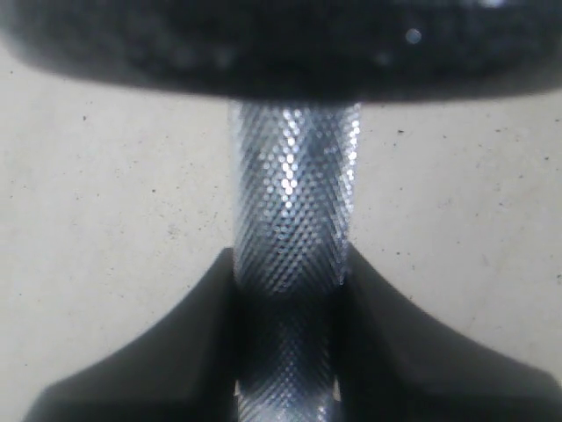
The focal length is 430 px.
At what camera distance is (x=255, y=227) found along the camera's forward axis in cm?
9.2

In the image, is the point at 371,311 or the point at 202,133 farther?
the point at 202,133

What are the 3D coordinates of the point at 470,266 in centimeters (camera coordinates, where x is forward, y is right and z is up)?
(17.2, 7.5, -3.0)

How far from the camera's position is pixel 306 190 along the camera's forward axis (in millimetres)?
88

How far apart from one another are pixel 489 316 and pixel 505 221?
0.037 metres

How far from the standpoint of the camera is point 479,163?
17.2cm

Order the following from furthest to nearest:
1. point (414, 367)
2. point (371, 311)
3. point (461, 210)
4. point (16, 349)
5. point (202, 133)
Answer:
point (16, 349)
point (202, 133)
point (461, 210)
point (371, 311)
point (414, 367)

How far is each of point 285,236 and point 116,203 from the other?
0.633ft

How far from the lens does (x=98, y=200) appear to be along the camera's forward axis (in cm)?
26.3

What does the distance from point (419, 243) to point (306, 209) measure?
106 mm

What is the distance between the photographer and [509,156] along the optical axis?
6.62 inches

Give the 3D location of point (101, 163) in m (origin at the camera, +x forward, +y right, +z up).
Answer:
(0.265, -0.108, 0.016)

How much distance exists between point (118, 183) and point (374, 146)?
15.3 cm

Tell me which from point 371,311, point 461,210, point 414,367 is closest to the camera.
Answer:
point 414,367

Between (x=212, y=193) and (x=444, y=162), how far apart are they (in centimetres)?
11.4

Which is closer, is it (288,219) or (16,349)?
(288,219)

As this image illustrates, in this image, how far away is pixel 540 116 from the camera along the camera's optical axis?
0.164 metres

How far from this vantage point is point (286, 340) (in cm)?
9.6

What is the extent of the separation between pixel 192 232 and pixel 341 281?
0.476 feet

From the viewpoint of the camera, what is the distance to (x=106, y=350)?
25.1cm

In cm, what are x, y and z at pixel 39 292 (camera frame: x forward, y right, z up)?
(28.2, -15.5, -6.6)

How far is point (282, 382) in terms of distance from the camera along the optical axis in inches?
3.87

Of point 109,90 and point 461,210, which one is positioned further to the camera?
point 109,90
